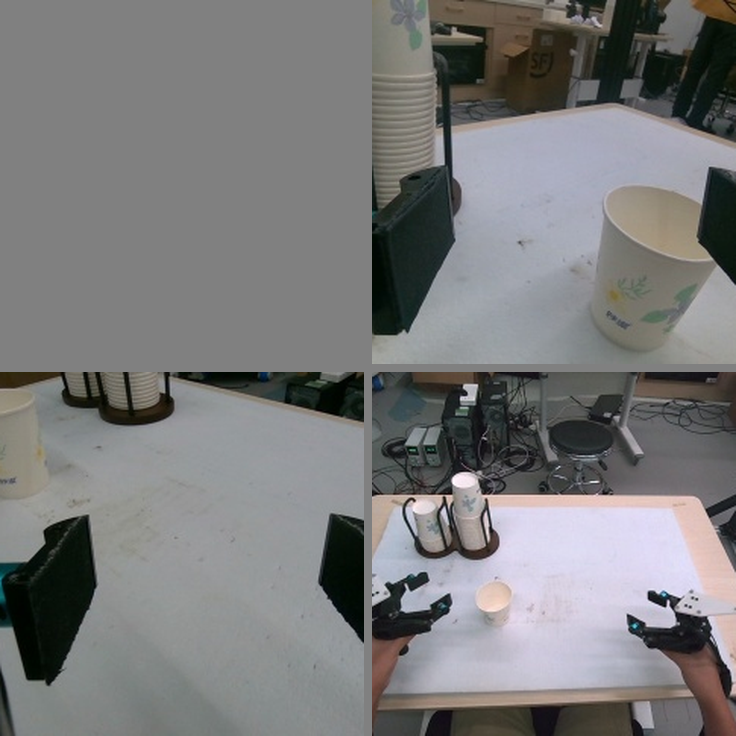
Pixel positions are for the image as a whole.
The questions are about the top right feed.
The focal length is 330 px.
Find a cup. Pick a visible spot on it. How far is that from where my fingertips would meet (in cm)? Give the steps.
Where the fingertips would meet: at (574, 203), depth ≈ 11.4 cm
Cup: at (650, 275), depth ≈ 16.3 cm
Ahead = object depth - fingertip depth = 16.3 - 11.4 = 4.9 cm
Right of the fingertips ≈ 4.2 cm
Down from the fingertips ≈ 3.9 cm
Total distance = √(ahead² + right² + down²) = √(4.9² + 4.2² + 3.9²) = 7.5 cm
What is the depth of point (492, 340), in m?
0.19
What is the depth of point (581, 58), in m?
2.28
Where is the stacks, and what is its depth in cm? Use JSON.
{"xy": [387, 106], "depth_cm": 22.7}
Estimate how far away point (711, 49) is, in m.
2.58
